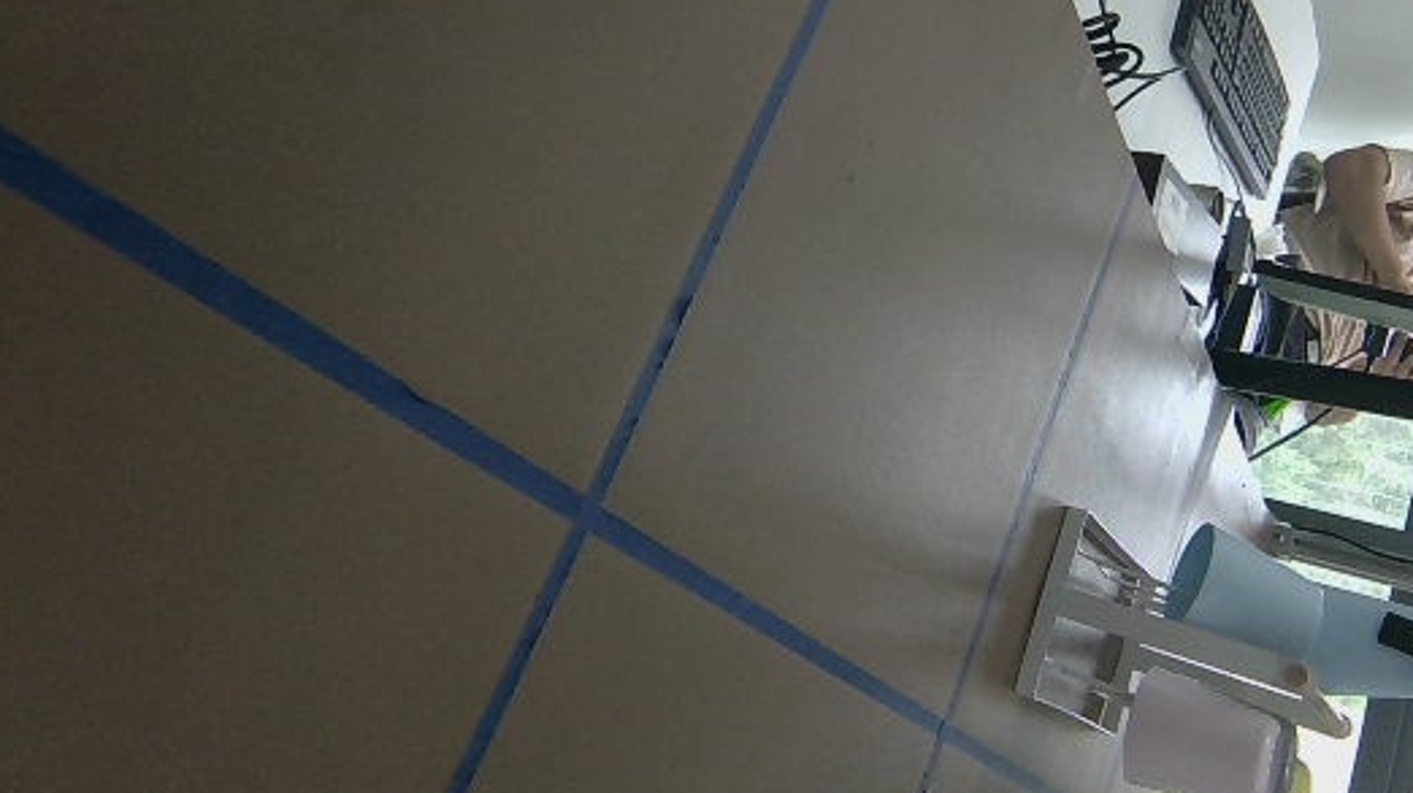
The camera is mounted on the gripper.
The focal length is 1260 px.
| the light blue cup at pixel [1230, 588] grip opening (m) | 0.058 |
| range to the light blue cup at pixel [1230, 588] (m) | 0.813 |
